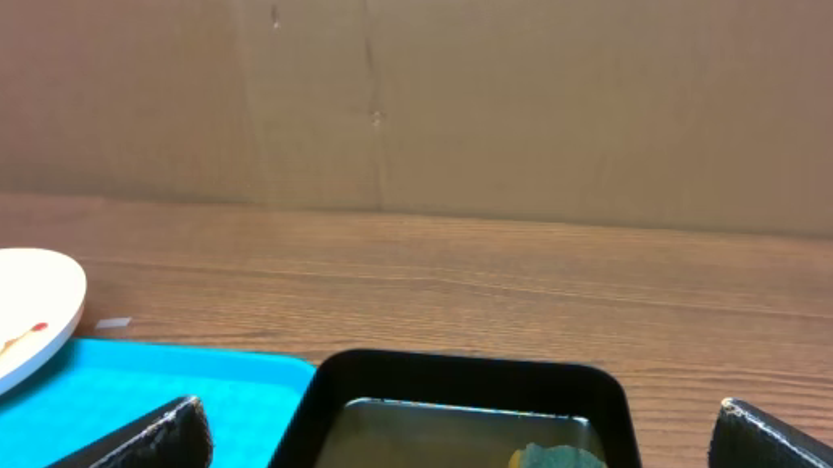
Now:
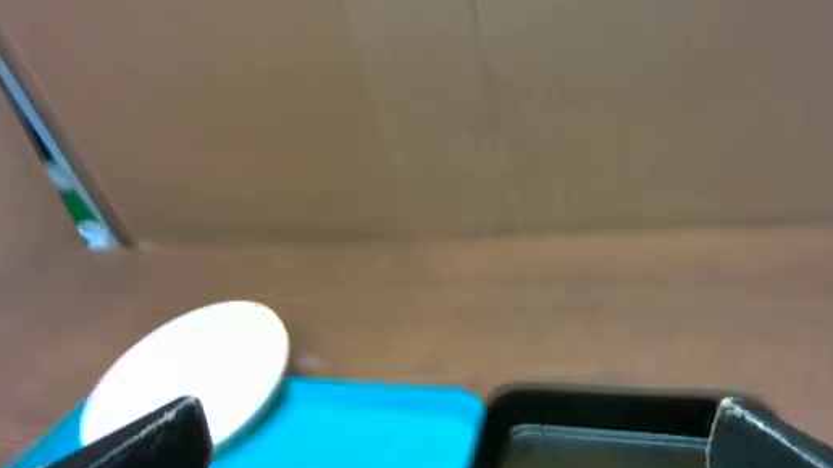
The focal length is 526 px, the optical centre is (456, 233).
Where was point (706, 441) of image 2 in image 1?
[557, 418]
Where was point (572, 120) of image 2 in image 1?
[451, 95]
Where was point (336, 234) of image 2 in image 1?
[176, 192]
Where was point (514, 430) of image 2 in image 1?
[349, 404]
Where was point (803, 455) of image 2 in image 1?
on the gripper
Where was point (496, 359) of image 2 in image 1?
[340, 330]
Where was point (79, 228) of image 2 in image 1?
out of view
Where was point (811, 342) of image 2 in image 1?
[654, 330]
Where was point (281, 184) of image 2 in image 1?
[112, 125]
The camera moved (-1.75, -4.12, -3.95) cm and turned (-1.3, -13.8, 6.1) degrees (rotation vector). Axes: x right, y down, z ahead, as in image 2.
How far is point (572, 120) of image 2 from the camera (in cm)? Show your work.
Same point in image 1: (451, 95)
Lens distortion: small
Without the rotation = (451, 95) rotated by (1.3, 13.8, -6.1) degrees = (564, 73)
Parallax in y = 73 − 120 = -47 px
Pixels from centre = 73 − 233 = -160 px
Depth = (focal length × move down − pixels from centre × move ahead) ÷ parallax = (526 × (-4.12) − (-160) × (-3.95)) ÷ (-47) = (-2167.12 − 632) ÷ (-47) = -2799.12 ÷ (-47) = 59.6 cm
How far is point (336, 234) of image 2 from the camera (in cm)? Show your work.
Same point in image 1: (176, 192)
Lens distortion: small
Without the rotation = (176, 192) rotated by (1.3, 13.8, -6.1) degrees = (319, 205)
Parallax in y = 205 − 234 = -29 px
Pixels from centre = 205 − 233 = -28 px
Depth = (focal length × move down − pixels from centre × move ahead) ÷ parallax = (526 × (-4.12) − (-28) × (-3.95)) ÷ (-29) = (-2167.12 − 110.6) ÷ (-29) = -2277.72 ÷ (-29) = 78.5 cm
